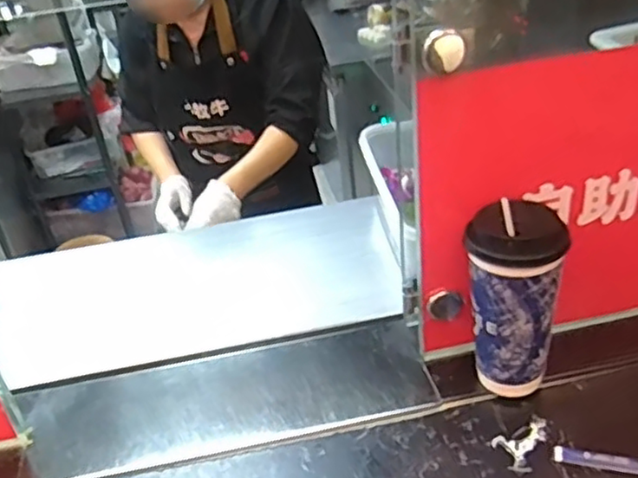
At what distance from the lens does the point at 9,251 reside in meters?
2.382

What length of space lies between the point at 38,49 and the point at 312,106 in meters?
1.632

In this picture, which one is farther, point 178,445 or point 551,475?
point 178,445

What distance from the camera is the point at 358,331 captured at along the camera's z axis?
2.457ft

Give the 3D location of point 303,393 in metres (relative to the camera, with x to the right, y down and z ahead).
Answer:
(-0.016, 0.159, 0.679)

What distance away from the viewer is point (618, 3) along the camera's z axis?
127.8 cm

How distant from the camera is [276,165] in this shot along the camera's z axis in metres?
1.371

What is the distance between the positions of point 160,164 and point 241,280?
2.181 ft

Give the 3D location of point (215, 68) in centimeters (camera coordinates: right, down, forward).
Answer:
(-21.8, -35.8, 138.9)

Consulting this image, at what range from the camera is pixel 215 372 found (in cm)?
71.5

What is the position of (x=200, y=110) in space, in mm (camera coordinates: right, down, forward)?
(-251, -273, 1404)

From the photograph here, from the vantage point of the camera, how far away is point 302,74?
4.417 ft

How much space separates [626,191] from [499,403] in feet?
0.786

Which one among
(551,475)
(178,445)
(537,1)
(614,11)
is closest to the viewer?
(551,475)

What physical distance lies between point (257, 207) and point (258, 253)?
0.622 metres

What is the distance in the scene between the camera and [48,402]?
0.710 m

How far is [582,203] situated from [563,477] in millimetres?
254

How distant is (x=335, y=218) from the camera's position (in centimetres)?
96.2

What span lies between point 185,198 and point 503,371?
0.943 metres

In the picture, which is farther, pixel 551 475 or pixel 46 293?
pixel 46 293

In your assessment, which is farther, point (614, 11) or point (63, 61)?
point (63, 61)

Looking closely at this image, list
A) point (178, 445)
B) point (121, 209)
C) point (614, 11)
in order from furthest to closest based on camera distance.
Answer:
point (121, 209)
point (614, 11)
point (178, 445)

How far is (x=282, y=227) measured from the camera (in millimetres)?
978
